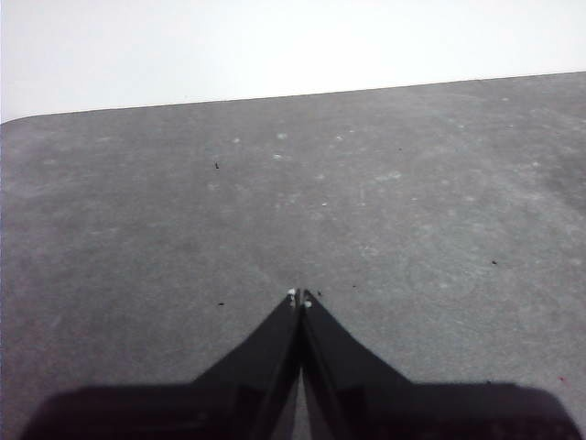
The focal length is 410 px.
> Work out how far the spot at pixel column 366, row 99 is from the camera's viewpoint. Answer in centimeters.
74.0
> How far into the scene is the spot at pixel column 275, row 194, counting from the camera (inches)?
17.7
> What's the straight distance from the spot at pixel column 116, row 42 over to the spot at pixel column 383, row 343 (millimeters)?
637
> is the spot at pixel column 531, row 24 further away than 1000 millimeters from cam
no
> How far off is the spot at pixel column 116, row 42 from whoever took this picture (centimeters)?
66.6
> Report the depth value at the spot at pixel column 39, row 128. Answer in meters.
0.648
